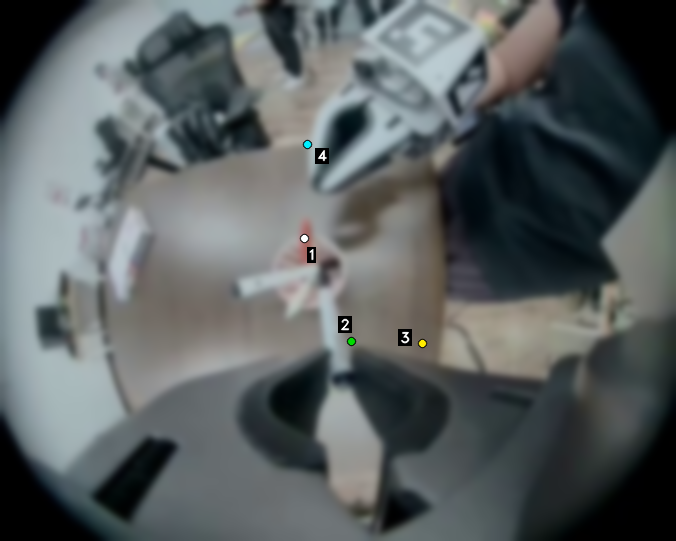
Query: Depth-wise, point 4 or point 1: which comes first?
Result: point 1
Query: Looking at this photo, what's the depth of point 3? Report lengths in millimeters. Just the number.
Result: 273
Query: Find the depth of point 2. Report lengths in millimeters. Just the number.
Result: 275
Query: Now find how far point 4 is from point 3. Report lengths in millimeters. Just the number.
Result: 482
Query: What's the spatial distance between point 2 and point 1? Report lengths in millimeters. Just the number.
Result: 203
